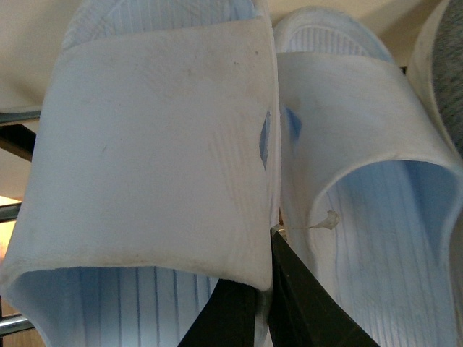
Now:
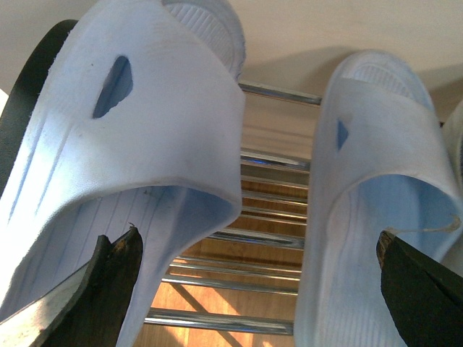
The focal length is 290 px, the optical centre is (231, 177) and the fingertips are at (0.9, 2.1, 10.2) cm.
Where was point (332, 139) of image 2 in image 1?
[286, 136]
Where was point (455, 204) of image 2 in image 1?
[452, 173]
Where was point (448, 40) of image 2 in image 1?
out of view
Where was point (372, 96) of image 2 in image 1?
[317, 67]
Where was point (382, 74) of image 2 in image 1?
[321, 34]
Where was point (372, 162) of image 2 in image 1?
[339, 155]
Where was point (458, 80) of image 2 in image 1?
[407, 13]
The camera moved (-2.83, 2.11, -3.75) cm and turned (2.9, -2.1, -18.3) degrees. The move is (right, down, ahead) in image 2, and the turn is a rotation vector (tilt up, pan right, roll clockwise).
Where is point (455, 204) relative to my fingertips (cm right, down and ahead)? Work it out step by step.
In image 1: (452, 173)
Lens distortion: small
Without the rotation = (452, 173) rotated by (-2.9, 2.1, 18.3) degrees = (458, 261)
Shift in y = 261 - 204 = 57 px
Pixels from centre = 261 - 177 = 84 px
Depth = (focal length × move down - pixels from centre × move ahead) / shift = (290 × 2.11 - 84 × (-3.75)) / 57 = (611.9 - (-315)) / 57 = 926.9 / 57 = 16.3 cm
Right of the camera ≈ 12.8 cm
Down from the camera ≈ 1.5 cm
From the fingertips = (right, down, depth) - fingertips = (12.8, 1.5, 16.3) - (0.9, 2.1, 10.2) = (11.9, -0.6, 6.1) cm
Would the fingertips close on that exact spot? no
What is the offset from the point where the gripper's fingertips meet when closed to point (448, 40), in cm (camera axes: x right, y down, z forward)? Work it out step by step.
In image 1: out of view, so can't triangulate
Depth by eye ≈ 21.2 cm
Right of the camera ≈ 16.1 cm
Down from the camera ≈ -10.2 cm
From the fingertips = (right, down, depth) - fingertips = (16.1, -10.2, 21.2) - (0.9, 2.1, 10.2) = (15.2, -12.3, 11.0) cm
Would the fingertips close on that exact spot? no
